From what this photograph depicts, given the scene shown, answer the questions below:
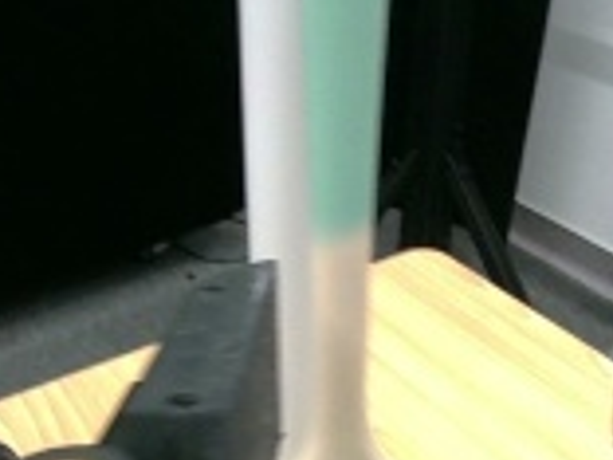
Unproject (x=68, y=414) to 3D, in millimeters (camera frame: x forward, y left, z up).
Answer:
(555, 150, -119)

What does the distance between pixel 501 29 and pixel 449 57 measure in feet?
0.643

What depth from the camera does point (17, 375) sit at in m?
1.549

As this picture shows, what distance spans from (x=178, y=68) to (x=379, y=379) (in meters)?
1.156

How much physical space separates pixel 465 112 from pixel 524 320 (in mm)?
916

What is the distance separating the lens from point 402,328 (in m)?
0.629

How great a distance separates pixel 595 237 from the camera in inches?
67.77

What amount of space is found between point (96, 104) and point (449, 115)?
0.628 metres

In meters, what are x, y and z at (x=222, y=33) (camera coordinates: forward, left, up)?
(1.650, 0.154, 0.368)

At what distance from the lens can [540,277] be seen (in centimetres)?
178.6

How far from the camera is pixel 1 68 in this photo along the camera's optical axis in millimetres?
1438

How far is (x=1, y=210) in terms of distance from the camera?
1540mm

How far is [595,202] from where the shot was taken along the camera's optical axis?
1.699 m

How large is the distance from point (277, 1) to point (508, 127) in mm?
1471

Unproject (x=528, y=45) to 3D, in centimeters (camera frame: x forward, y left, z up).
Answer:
(149.3, -39.4, 32.4)

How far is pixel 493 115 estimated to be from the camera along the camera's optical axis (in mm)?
1542

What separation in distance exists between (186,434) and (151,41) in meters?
1.564

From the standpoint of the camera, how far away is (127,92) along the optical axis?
5.206 feet
